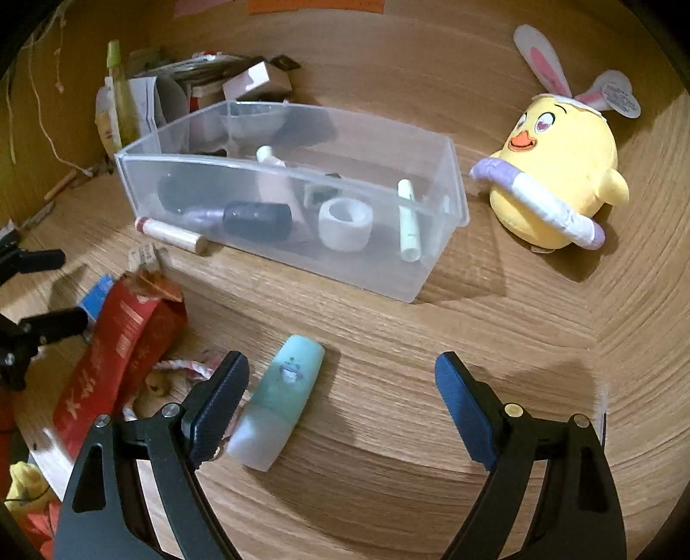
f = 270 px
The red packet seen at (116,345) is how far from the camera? 0.102 meters
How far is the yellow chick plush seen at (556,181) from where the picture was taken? 0.160 meters
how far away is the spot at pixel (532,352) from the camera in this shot 0.155 meters
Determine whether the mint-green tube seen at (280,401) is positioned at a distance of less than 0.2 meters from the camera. Yep
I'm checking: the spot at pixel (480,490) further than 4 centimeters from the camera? Yep
